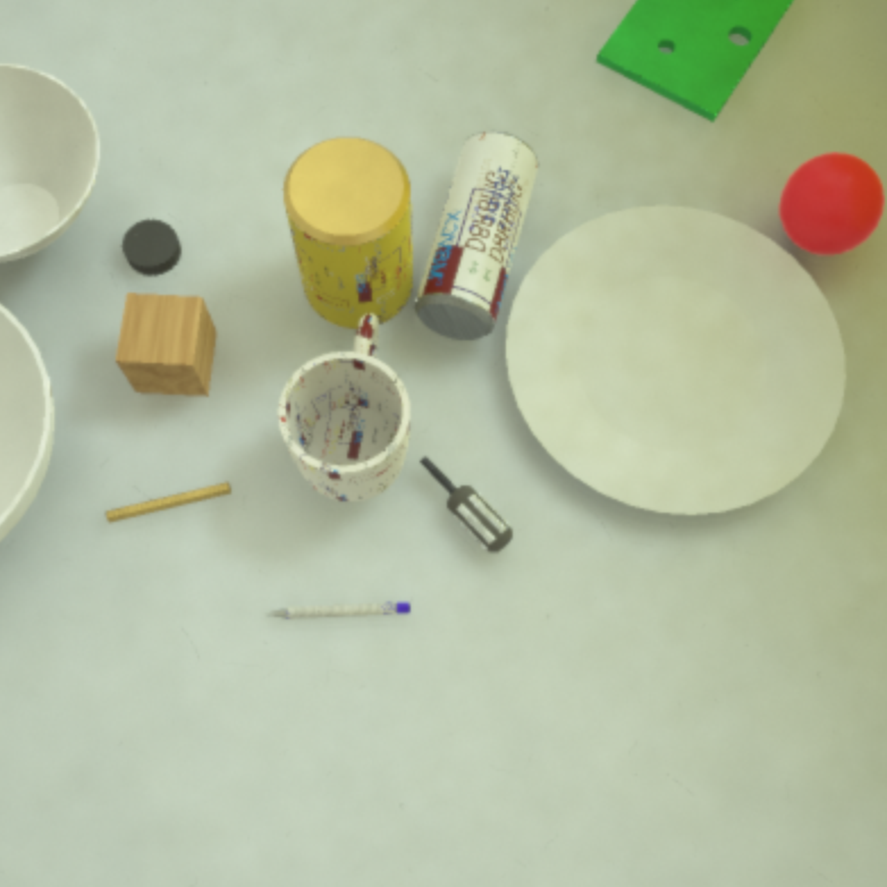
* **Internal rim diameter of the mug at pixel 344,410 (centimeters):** 7
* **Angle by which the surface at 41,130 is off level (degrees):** 54
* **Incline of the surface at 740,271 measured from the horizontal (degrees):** 17
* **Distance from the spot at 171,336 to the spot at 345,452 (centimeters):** 13
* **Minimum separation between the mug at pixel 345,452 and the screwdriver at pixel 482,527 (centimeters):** 1
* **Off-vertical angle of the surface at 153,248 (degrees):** 90
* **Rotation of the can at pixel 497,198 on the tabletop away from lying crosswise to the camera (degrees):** 75
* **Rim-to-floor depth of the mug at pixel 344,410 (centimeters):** 6
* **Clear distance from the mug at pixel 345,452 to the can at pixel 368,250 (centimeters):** 1
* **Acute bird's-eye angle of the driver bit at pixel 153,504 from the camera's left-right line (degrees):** 15
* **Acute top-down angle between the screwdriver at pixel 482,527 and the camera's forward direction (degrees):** 44
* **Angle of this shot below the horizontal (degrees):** 69
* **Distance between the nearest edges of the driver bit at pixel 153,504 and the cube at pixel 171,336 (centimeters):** 6
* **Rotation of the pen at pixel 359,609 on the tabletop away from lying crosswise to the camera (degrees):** 3
